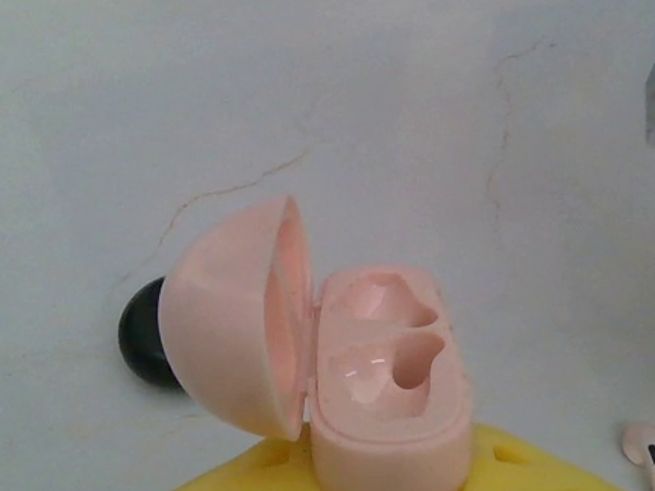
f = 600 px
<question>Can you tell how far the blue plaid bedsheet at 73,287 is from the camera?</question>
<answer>This photo doesn't show any blue plaid bedsheet.</answer>
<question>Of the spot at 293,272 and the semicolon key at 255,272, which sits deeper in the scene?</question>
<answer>The camera can't see the semicolon key from here.</answer>
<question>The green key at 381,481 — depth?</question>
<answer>I don't see the green key anywhere in the frame.</answer>
